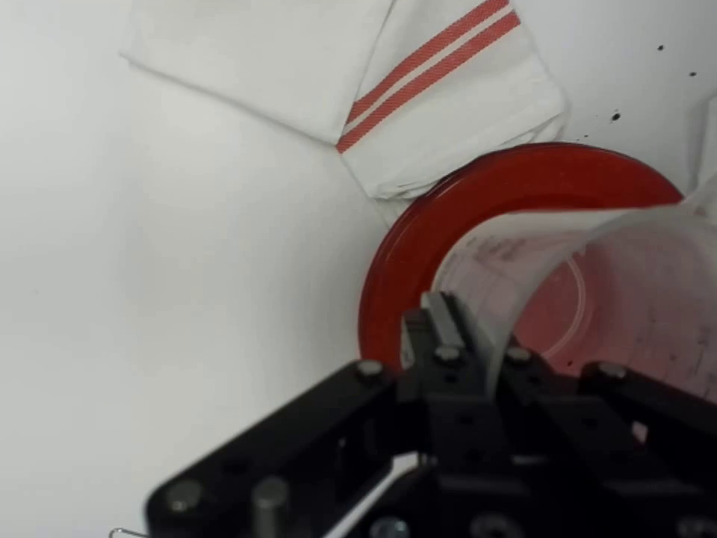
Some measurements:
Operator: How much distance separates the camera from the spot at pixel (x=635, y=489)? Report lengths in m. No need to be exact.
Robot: about 0.08 meters
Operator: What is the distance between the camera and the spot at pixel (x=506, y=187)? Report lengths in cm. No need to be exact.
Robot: about 36 centimeters
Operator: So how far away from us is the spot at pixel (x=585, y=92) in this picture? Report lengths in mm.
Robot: about 375 millimeters
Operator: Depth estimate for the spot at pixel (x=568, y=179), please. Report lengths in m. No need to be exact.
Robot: about 0.37 meters
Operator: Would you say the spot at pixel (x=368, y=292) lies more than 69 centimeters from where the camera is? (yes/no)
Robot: no
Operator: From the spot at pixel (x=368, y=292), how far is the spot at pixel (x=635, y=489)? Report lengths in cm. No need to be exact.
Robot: about 30 centimeters
